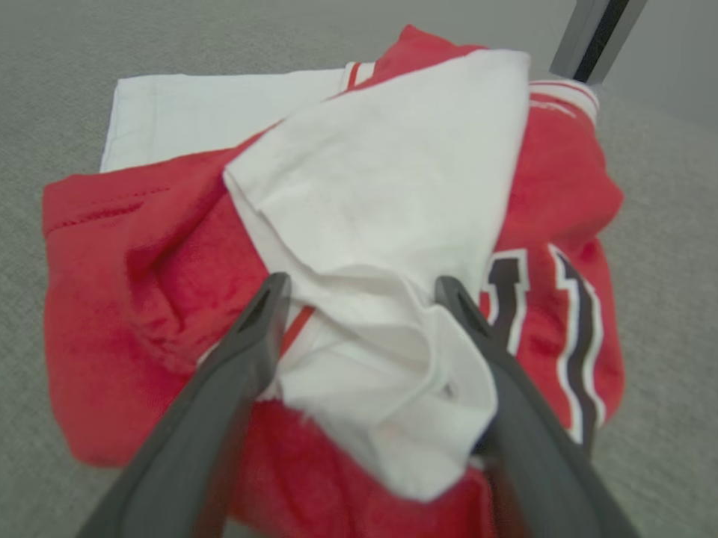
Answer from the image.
<question>Which of the point at <704, 492> or the point at <676, 286> is the shorter distance from the camera?</question>
<answer>point at <704, 492></answer>
<question>What's the length of the vector from the point at <639, 458> to the point at <122, 351> in centimeters? Round it. Just the number.</question>
<answer>14</answer>
<question>So how far away from us is the point at <639, 458> in this picture in centimeters? Round it. Just the number.</question>
<answer>10</answer>
<question>For this photo, is the point at <292, 21> or the point at <122, 351> closer to the camera?</question>
<answer>point at <122, 351></answer>
<question>I'd like to know which is nearer the camera: the point at <638, 177> or the point at <631, 123>.</question>
<answer>point at <638, 177></answer>
<question>Can you measure the point at <292, 21> to the point at <676, 286> in centimeters? Round it. Just the number.</question>
<answer>30</answer>
